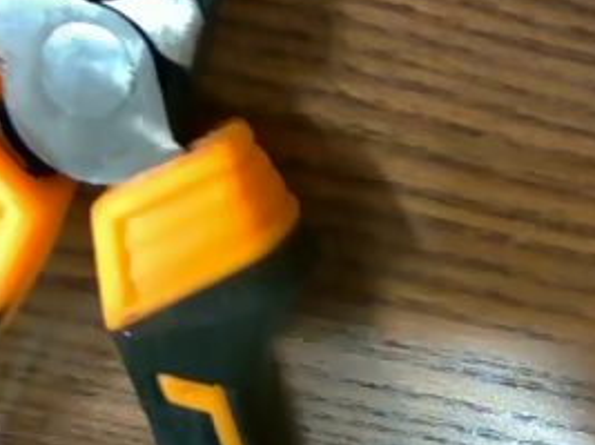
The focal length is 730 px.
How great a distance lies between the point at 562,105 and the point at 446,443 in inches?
1.84

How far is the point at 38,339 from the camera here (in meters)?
0.093

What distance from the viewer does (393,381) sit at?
92 mm

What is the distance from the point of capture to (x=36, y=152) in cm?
6.8

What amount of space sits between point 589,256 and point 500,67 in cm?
2.6

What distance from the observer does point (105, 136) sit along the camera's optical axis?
67mm

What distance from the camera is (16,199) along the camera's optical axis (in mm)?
68

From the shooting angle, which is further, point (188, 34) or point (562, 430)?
point (562, 430)

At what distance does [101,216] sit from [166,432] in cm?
2.3

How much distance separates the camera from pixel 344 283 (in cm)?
8.7

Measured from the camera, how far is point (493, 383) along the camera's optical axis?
0.299ft

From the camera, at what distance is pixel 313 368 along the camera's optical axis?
3.62 inches

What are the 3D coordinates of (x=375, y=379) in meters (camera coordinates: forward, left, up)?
(0.092, -0.010, -0.020)

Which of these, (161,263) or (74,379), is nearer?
(161,263)

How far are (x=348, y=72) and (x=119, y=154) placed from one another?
0.026 metres

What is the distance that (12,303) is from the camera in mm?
73

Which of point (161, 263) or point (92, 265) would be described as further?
point (92, 265)

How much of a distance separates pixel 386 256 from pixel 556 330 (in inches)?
0.94

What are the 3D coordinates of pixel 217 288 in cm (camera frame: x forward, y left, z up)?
(6.7, 0.7, -0.6)

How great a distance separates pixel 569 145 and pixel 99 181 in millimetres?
50

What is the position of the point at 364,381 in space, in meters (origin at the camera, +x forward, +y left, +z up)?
(0.092, -0.009, -0.021)
